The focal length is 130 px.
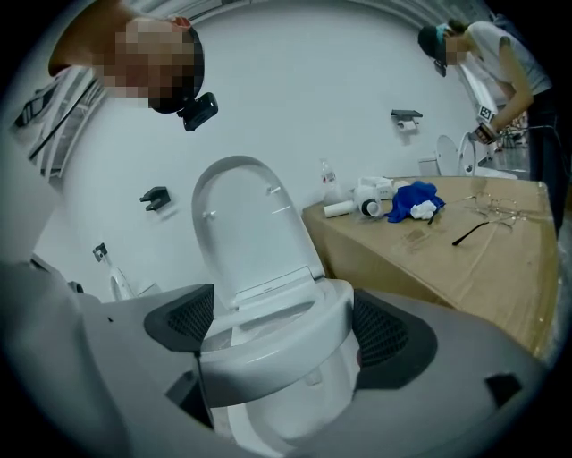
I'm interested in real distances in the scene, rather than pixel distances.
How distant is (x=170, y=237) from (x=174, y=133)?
65.1 centimetres

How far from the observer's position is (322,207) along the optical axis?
595 mm

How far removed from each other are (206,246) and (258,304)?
281mm

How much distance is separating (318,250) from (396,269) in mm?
399

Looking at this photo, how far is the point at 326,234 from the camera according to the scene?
1.307ft

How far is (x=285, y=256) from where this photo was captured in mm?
489

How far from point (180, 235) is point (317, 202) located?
859 mm

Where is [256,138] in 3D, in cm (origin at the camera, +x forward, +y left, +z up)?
(63.5, 14.5, 45.7)

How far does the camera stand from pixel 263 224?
482 mm

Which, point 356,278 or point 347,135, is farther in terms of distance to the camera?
point 347,135

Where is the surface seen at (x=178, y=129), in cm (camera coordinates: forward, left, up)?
(58.5, 63.1, 57.4)

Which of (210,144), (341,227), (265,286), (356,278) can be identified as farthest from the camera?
(210,144)

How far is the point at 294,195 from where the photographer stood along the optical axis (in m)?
0.710

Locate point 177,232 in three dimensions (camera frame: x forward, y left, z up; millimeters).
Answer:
(723, 668, -45)

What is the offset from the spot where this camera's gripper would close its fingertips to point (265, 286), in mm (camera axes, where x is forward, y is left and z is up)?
(362, 58, -174)

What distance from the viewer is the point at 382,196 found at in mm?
416

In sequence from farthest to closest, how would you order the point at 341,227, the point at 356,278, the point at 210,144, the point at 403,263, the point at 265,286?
the point at 210,144 > the point at 265,286 > the point at 341,227 > the point at 356,278 > the point at 403,263

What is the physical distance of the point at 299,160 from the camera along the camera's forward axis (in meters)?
0.673

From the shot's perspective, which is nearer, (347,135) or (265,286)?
(265,286)

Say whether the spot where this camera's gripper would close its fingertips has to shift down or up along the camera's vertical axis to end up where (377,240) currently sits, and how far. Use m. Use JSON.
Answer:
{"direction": "up", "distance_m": 0.026}

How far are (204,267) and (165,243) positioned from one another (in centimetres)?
31.5

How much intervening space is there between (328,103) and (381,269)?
2.915 ft

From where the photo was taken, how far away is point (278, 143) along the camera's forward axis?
64.7 cm

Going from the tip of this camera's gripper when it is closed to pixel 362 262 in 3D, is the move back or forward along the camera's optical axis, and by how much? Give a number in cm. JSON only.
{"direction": "forward", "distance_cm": 12.0}

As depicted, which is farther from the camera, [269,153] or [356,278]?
[269,153]

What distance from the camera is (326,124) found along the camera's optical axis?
2.078ft

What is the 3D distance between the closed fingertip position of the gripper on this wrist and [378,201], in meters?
0.336
